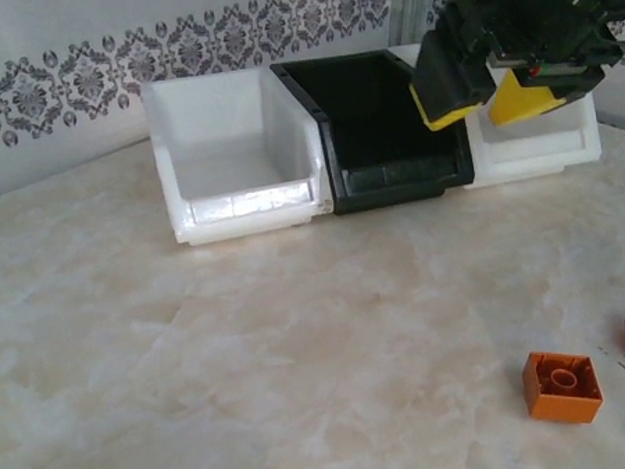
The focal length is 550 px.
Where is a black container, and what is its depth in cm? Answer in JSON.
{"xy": [384, 135], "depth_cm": 53.4}
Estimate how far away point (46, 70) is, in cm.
49.7
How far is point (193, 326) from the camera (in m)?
0.364
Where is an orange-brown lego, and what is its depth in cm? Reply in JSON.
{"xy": [563, 391], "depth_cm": 28.8}
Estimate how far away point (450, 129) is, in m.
0.441
